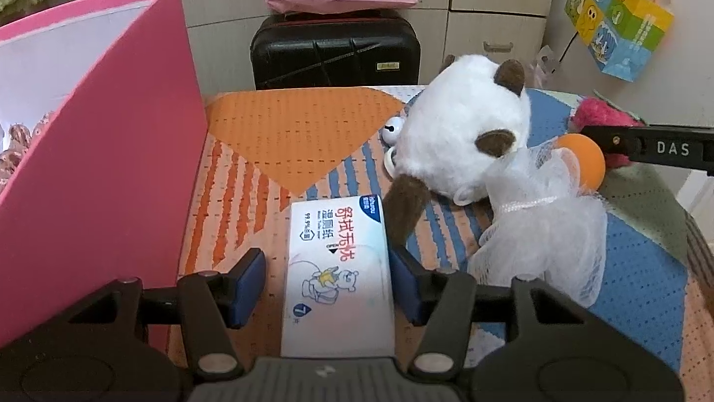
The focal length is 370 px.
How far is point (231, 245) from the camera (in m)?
0.181
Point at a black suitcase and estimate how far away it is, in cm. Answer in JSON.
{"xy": [372, 46], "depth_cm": 69.6}
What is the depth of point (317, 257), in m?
0.140
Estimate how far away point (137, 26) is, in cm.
13.1
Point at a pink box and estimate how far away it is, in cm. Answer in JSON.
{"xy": [95, 205], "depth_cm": 9.7}
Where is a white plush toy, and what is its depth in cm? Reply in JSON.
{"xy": [471, 115], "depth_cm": 16.3}
